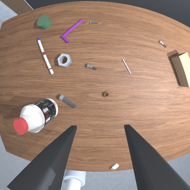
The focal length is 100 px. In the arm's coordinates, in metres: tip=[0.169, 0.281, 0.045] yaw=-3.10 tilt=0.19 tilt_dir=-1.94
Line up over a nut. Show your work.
Nut: at (106, 96)
Going straight down, the gripper lands at: (99, 104)
Gap right in the picture ≈ 0.020 m
Gap up in the picture ≈ 0.022 m
Picture right, in the arm's axes = (cos(yaw), sin(yaw)) = (cos(-3.10), sin(-3.10)) = (-0.999, -0.042)
Picture up, in the arm's axes = (-sin(yaw), cos(yaw)) = (0.042, -0.999)
Move = gap right × picture right + gap up × picture up = 0.020 × (-0.999, -0.042) + 0.022 × (0.042, -0.999) = (-0.019, -0.023) m
Goal = tip + move = (0.169, 0.281) + (-0.019, -0.023) = (0.150, 0.258) m
Distance to move = √((-0.019)² + (-0.023)²) = 0.030 m
Lined up before the move (within 0.02 m)? 0.030 ≥ 0.02, so no
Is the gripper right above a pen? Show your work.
Pen: at (45, 56)
Going straight down, the gripper lands at: (99, 104)
Gap right in the picture ≈ -0.150 m
Gap up in the picture ≈ 0.140 m
Picture right, in the arm's axes = (cos(yaw), sin(yaw)) = (cos(-3.10), sin(-3.10)) = (-0.999, -0.042)
Picture up, in the arm's axes = (-sin(yaw), cos(yaw)) = (0.042, -0.999)
Move = gap right × picture right + gap up × picture up = -0.150 × (-0.999, -0.042) + 0.140 × (0.042, -0.999) = (0.156, -0.134) m
Goal = tip + move = (0.169, 0.281) + (0.156, -0.134) = (0.325, 0.147) m
Distance to move = √(0.156² + (-0.134)²) = 0.206 m
Lined up (within 0.02 m)? 0.206 ≥ 0.02, so no
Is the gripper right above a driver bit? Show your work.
Driver bit: at (126, 66)
Going straight down, the gripper lands at: (99, 104)
Gap right in the picture ≈ 0.077 m
Gap up in the picture ≈ 0.101 m
Picture right, in the arm's axes = (cos(yaw), sin(yaw)) = (cos(-3.10), sin(-3.10)) = (-0.999, -0.042)
Picture up, in the arm's axes = (-sin(yaw), cos(yaw)) = (0.042, -0.999)
Move = gap right × picture right + gap up × picture up = 0.077 × (-0.999, -0.042) + 0.101 × (0.042, -0.999) = (-0.073, -0.104) m
Goal = tip + move = (0.169, 0.281) + (-0.073, -0.104) = (0.096, 0.177) m
Distance to move = √((-0.073)² + (-0.104)²) = 0.127 m
Lined up (within 0.02 m)? 0.127 ≥ 0.02, so no
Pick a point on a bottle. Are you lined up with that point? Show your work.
Bottle: at (35, 116)
Going straight down, the gripper lands at: (99, 104)
Gap right in the picture ≈ -0.126 m
Gap up in the picture ≈ 0.002 m
Picture right, in the arm's axes = (cos(yaw), sin(yaw)) = (cos(-3.10), sin(-3.10)) = (-0.999, -0.042)
Picture up, in the arm's axes = (-sin(yaw), cos(yaw)) = (0.042, -0.999)
Move = gap right × picture right + gap up × picture up = -0.126 × (-0.999, -0.042) + 0.002 × (0.042, -0.999) = (0.126, 0.003) m
Goal = tip + move = (0.169, 0.281) + (0.126, 0.003) = (0.295, 0.284) m
Distance to move = √(0.126² + 0.003²) = 0.126 m
Lined up (within 0.02 m)? 0.126 ≥ 0.02, so no
